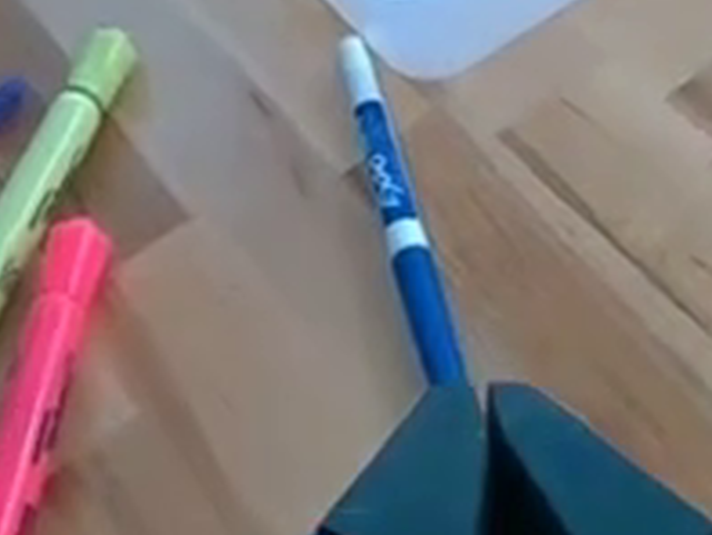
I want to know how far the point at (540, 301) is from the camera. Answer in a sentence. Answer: The estimated depth of the point at (540, 301) from the camera is 32.1 centimetres.
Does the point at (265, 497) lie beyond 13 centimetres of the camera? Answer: Yes
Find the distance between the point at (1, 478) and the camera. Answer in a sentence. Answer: Along the camera's viewing axis, the point at (1, 478) is 30.6 centimetres out.
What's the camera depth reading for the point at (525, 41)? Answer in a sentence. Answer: The distance between the lens and the point at (525, 41) is 37.4 centimetres.
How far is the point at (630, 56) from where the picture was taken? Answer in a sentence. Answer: The distance between the lens and the point at (630, 56) is 36.2 centimetres.
